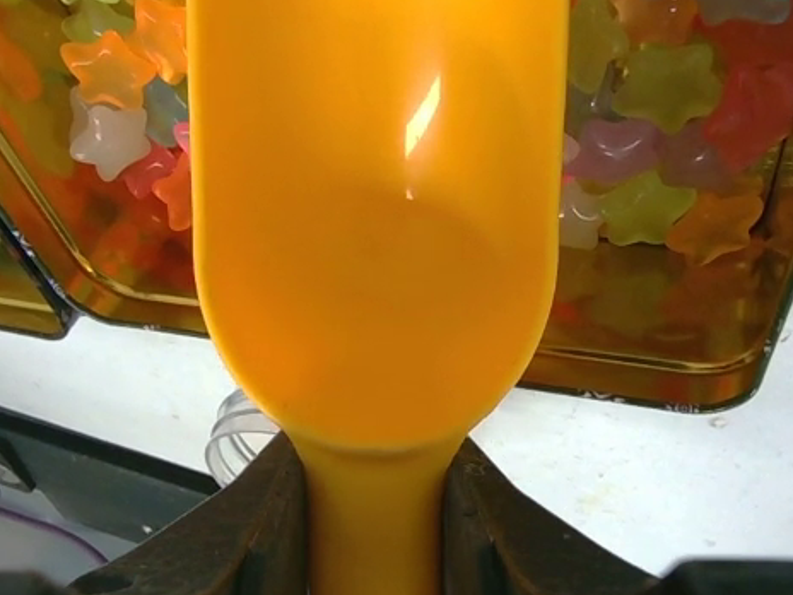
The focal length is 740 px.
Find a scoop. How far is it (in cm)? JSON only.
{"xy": [380, 43], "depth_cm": 9.6}
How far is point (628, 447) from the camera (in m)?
0.266
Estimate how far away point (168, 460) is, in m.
0.415
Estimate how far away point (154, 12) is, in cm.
17.0
